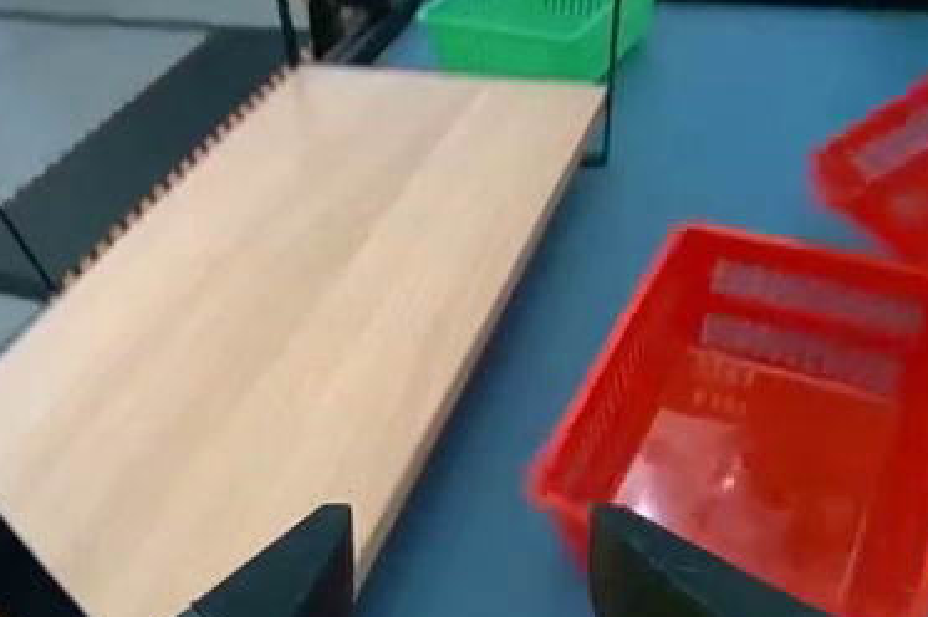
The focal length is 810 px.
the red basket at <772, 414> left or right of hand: right
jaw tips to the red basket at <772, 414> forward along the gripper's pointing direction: 22 centimetres
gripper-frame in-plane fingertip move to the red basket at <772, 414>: 15 centimetres right and 6 centimetres down
